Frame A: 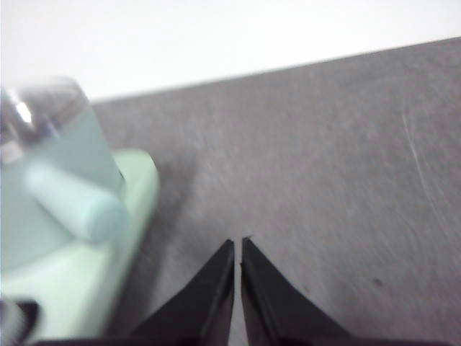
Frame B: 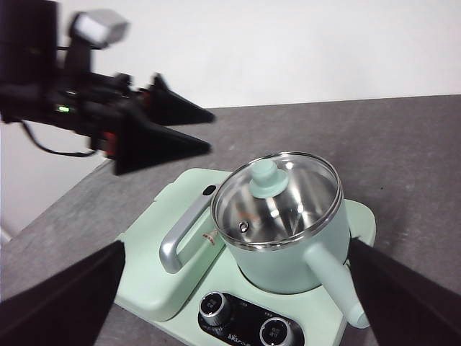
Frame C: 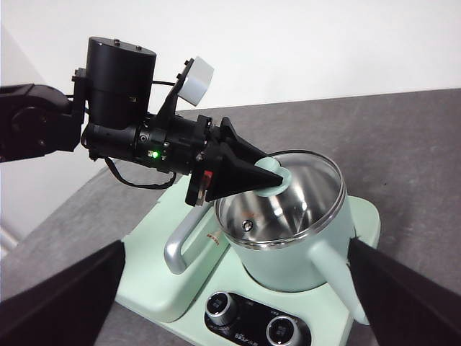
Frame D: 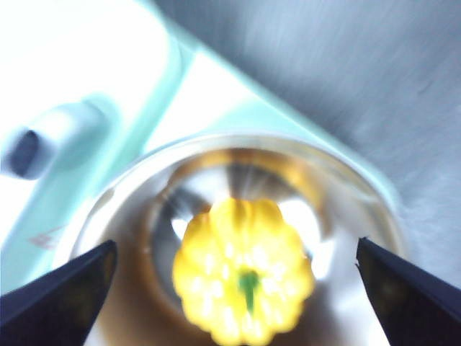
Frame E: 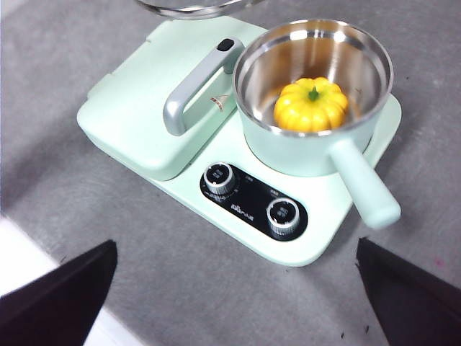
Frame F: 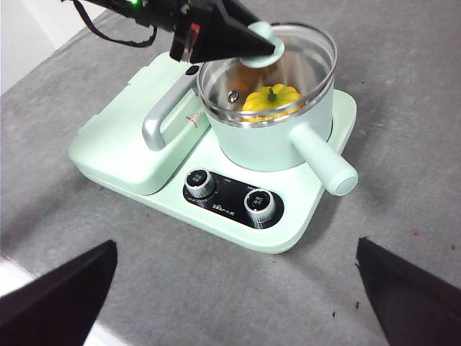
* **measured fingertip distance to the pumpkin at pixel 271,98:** 296 mm
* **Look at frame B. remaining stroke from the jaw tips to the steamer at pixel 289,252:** 178 mm
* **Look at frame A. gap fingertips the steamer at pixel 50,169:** 173 mm
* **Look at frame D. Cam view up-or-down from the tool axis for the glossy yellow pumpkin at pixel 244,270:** down
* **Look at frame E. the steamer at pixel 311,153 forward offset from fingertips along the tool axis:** 201 mm
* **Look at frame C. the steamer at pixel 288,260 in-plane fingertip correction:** right 55 mm / down 140 mm
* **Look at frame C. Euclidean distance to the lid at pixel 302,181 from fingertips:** 263 mm
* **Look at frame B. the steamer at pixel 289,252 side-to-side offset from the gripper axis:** right 54 mm
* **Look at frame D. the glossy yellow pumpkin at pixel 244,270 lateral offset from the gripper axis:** right 3 mm
